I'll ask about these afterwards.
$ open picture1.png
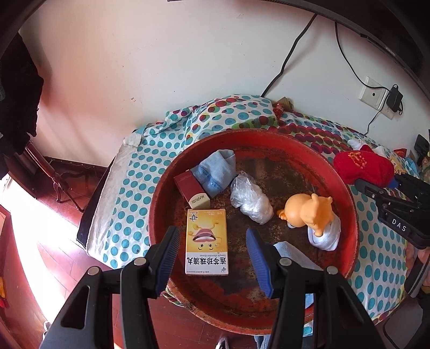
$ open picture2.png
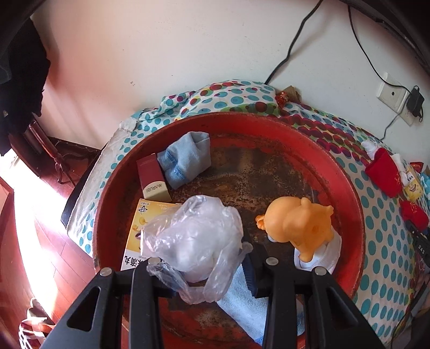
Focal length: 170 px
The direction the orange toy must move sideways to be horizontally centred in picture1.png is left.
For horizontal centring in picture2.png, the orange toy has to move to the left.
